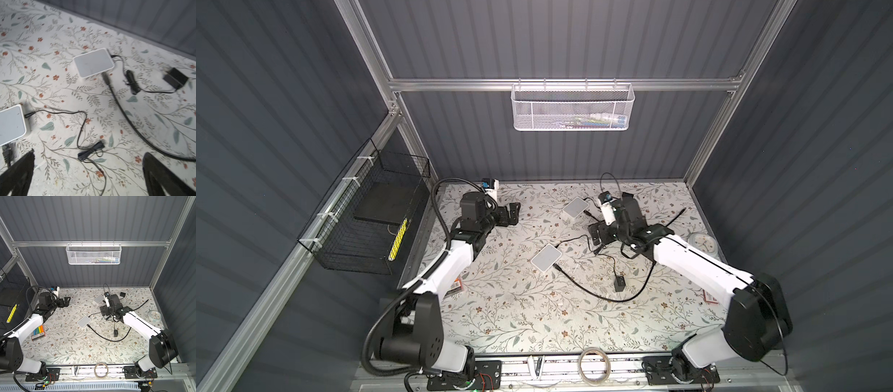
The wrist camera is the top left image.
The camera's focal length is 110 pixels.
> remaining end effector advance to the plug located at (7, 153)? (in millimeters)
94 mm
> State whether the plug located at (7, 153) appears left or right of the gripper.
Left
